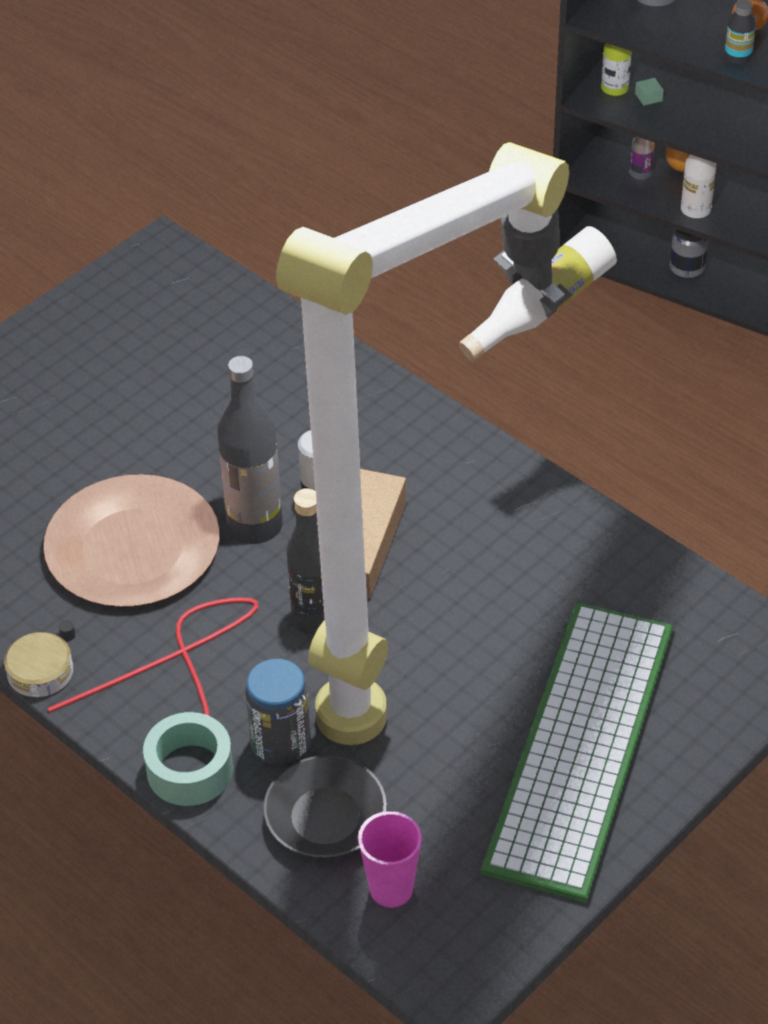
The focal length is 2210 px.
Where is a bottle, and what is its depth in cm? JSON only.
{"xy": [526, 297], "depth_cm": 279.2}
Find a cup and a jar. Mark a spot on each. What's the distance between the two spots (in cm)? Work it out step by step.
Cup: pixel (390, 856), depth ≈ 262.1 cm
Jar: pixel (278, 712), depth ≈ 266.8 cm
Gap across the image ≈ 21.4 cm
Depth gap = 266.8 - 262.1 = 4.7 cm
Straight-line distance = √(gap across the image² + depth gap²) = √(21.4² + 4.7²) = 21.9 cm
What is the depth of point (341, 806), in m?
2.70
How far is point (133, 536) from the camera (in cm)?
300.7
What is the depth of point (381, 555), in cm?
294.7
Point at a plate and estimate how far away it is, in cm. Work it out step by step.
Location: (131, 540)
Edge pixels: (44, 540), (218, 540)
Size in the image = 218 - 44 = 174 px
True size ≈ 23.5 cm
Depth = focal length × true size / size in the image = 2210 × 23.5 / 174 = 298.5 cm
